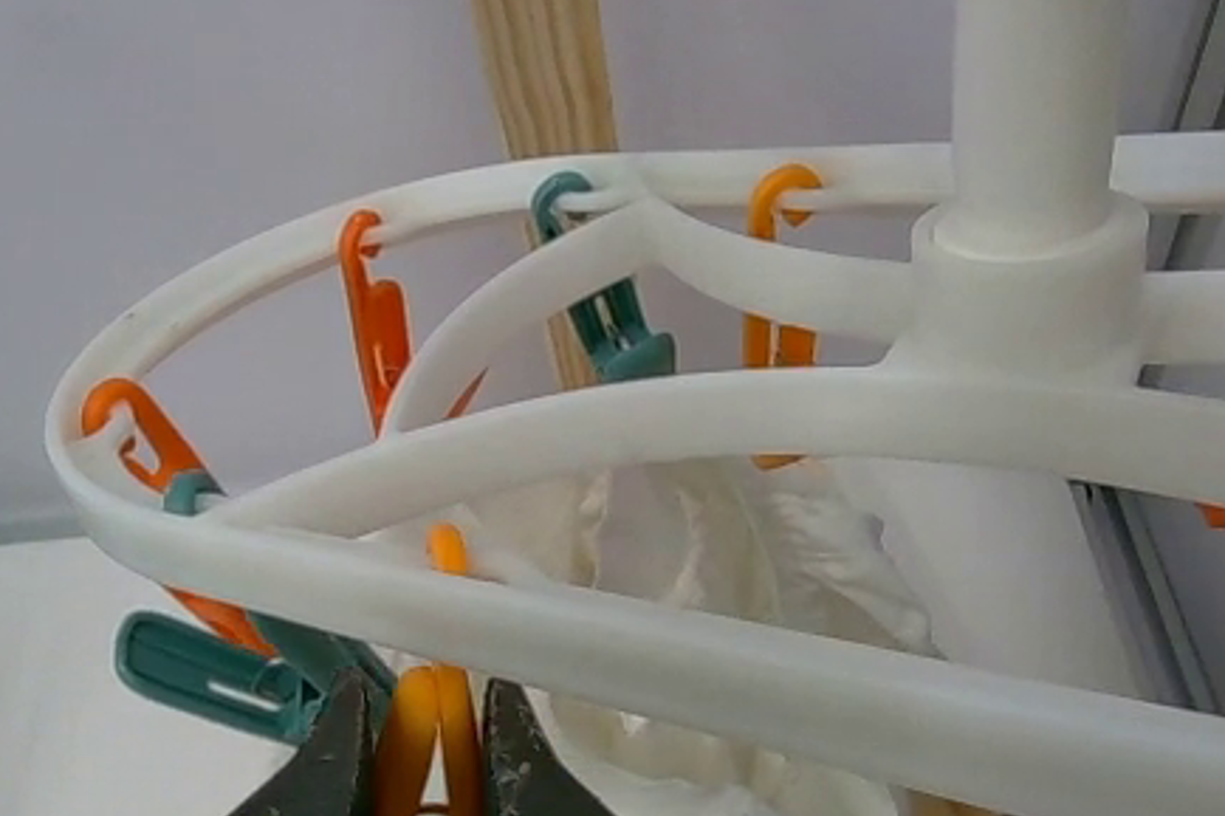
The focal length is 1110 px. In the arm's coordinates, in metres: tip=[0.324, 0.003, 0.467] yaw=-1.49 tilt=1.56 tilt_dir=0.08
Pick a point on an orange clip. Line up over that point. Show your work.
Orange clip: pixel (117, 388)
Where the gripper would land: (437, 690)
Error right in the image: about -0.051 m
Error up in the image: about 0.055 m
Image right, in the arm's axes = (cos(yaw), sin(yaw)) = (cos(-1.49), sin(-1.49)) = (0.081, -0.997)
Image up, in the arm's axes = (-sin(yaw), cos(yaw)) = (0.997, 0.081)
Move = error right * image right + error up * image up = -0.051 * (0.081, -0.997) + 0.055 * (0.997, 0.081) = (0.051, 0.055) m
Goal = tip + move = (0.324, 0.003) + (0.051, 0.055) = (0.375, 0.058) m
Distance to move = sqrt(0.051^2 + 0.055^2) = 0.075 m
Already lined up (within 0.02 m)? 0.075 >= 0.02, so no
